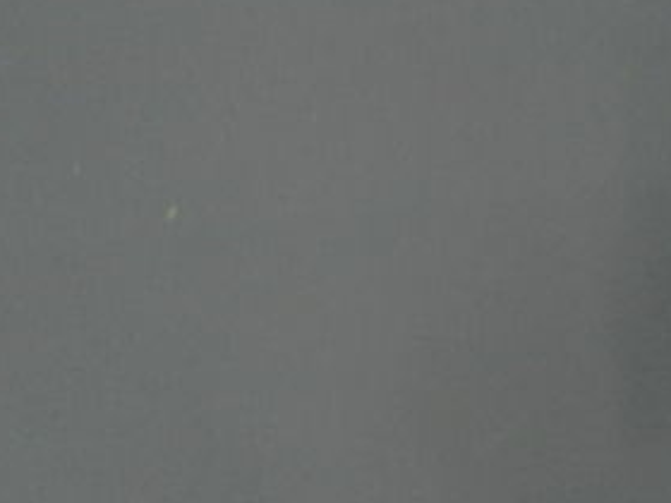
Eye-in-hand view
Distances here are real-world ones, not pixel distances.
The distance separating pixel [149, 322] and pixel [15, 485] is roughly 0.050 m.
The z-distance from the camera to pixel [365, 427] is 0.267 m.
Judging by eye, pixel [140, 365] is 0.273 m from the camera.
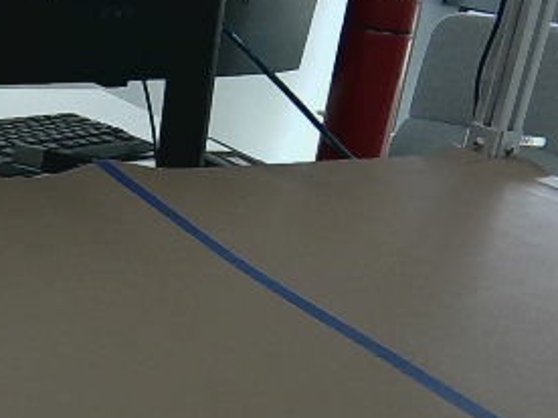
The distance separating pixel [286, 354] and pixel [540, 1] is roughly 0.506 m.
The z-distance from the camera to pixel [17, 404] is 0.326 m.
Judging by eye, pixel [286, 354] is 0.409 m from the camera.
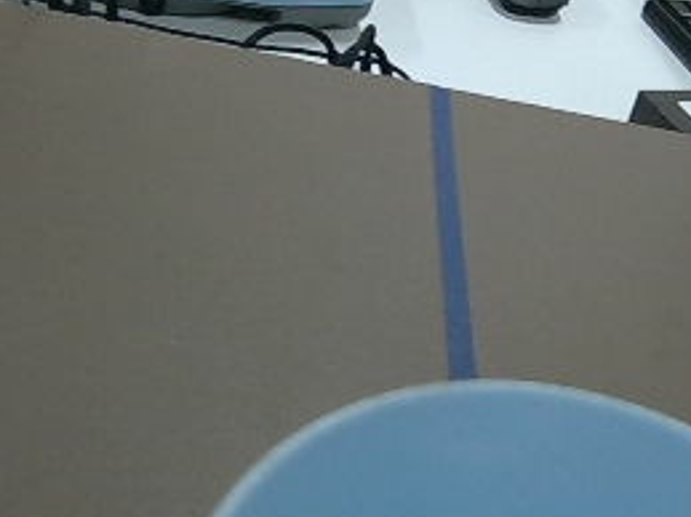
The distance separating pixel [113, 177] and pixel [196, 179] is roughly 0.032 m.
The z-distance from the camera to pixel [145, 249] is 0.445 m.
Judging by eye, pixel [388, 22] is 0.834 m from the camera.
